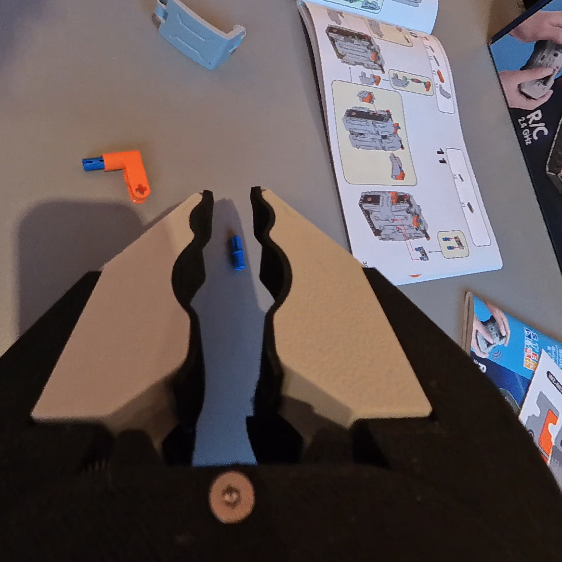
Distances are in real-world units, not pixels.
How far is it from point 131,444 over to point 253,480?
2.0 cm
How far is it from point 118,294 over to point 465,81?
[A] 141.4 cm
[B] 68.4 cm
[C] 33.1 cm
C
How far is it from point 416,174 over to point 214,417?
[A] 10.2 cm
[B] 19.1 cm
B
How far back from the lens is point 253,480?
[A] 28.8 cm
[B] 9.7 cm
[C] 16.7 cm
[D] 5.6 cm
D
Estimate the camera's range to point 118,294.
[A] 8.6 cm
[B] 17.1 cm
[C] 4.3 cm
A
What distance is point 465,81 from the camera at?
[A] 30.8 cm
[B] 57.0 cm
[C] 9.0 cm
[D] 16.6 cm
A
